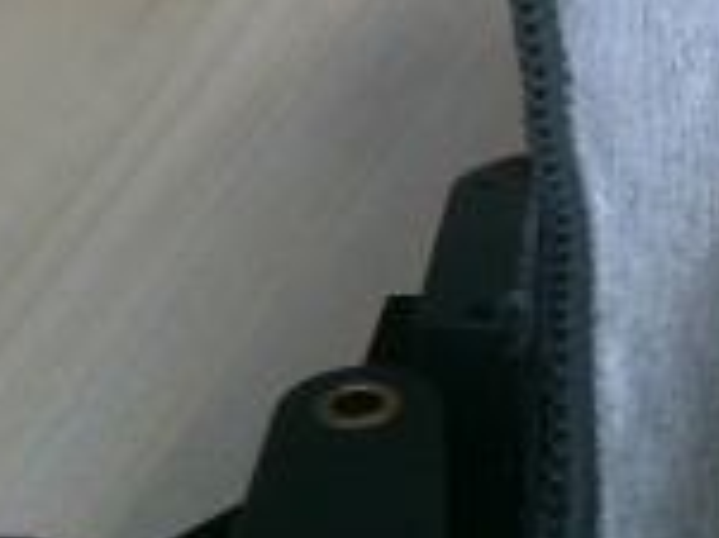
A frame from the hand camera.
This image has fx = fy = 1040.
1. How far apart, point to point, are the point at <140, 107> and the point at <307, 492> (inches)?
about 4.9 inches
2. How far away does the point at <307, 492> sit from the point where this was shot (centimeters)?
about 6.5 centimeters
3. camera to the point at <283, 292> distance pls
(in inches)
about 6.5 inches
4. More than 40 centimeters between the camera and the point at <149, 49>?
nope
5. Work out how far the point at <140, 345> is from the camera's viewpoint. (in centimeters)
about 16.4 centimeters
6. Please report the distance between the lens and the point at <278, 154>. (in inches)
about 6.9 inches
